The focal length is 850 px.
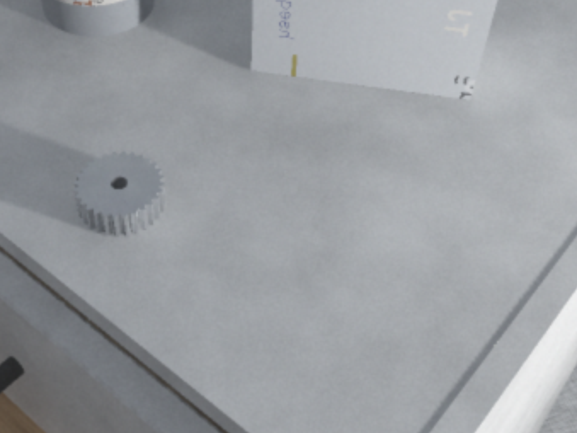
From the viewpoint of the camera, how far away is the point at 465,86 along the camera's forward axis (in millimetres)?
317

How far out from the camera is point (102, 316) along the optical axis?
252 mm

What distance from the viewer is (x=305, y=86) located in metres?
0.323

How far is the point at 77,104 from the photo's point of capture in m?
0.310

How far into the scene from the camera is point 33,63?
32.3 centimetres

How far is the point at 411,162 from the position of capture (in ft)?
0.981

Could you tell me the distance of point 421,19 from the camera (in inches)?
11.70

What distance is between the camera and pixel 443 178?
295 millimetres
